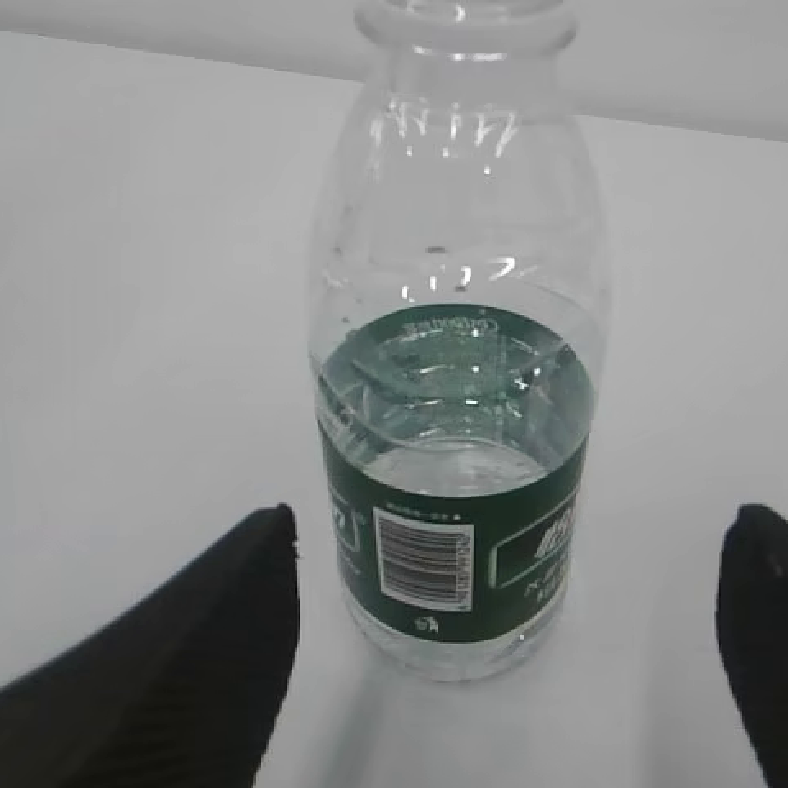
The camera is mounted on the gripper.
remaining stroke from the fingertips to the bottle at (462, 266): 23 centimetres
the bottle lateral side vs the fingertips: Left
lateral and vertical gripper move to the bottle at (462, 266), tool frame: Left by 1 centimetre; down by 3 centimetres
